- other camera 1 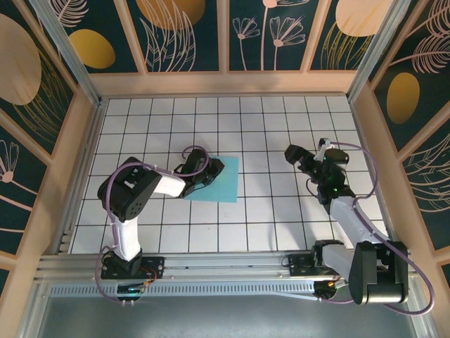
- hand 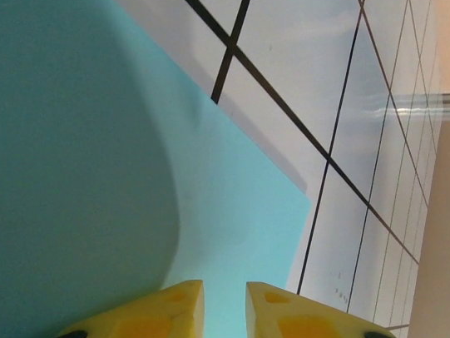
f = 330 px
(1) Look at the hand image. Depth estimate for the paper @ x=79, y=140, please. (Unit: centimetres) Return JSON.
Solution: {"result_cm": 6.9}
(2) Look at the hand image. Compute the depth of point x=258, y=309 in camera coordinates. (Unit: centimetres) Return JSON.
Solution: {"result_cm": 7.2}
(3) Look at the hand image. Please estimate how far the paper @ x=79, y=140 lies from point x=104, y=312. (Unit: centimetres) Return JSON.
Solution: {"result_cm": 3.8}
